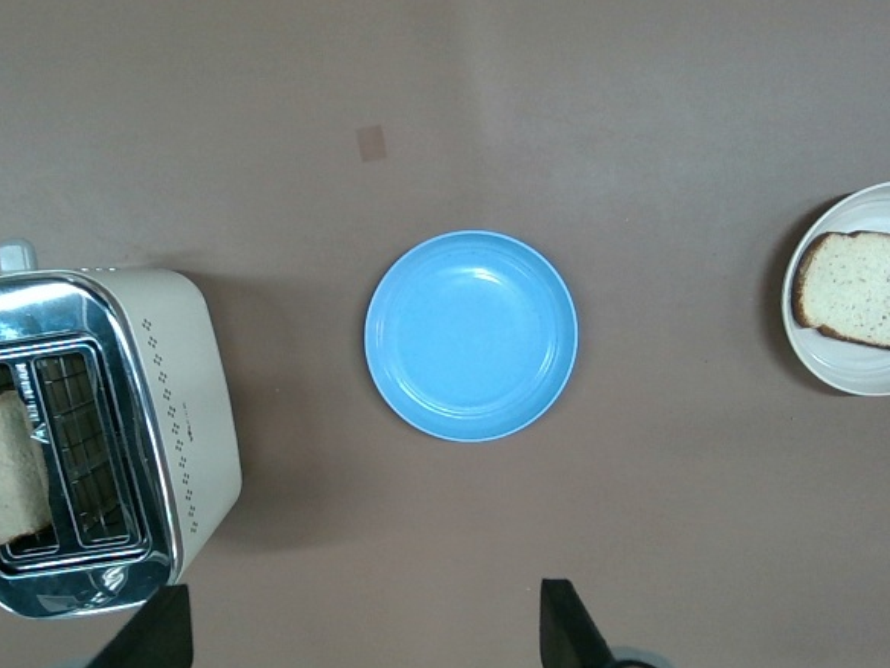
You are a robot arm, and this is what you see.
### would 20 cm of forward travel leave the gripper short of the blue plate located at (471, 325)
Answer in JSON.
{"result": true}

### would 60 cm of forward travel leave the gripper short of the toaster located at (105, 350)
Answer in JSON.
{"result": false}

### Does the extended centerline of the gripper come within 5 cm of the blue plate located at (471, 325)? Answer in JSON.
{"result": false}

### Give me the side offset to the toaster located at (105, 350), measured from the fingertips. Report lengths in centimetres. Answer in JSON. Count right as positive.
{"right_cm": -19.2}

